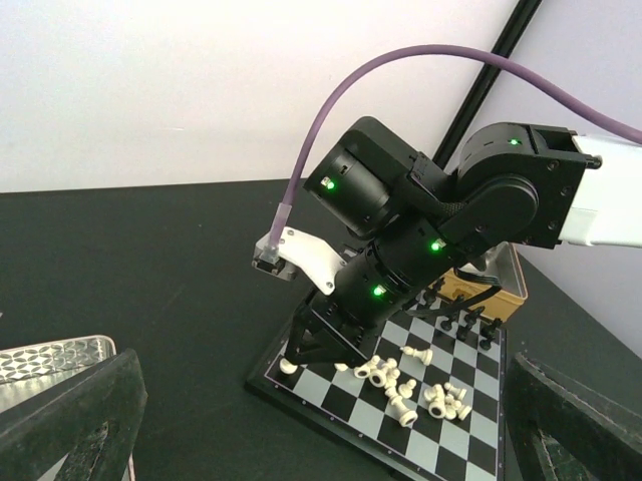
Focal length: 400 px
required lateral move for the small cream-white pawn @ <424, 356> ... Right.
alignment offset from the gripper axis to the white pawn @ <406, 416> ... Right by 3 inches, down by 10 inches.
forward distance from the gripper tips along the approach axis to the small cream-white pawn @ <424, 356> ... 12 inches.
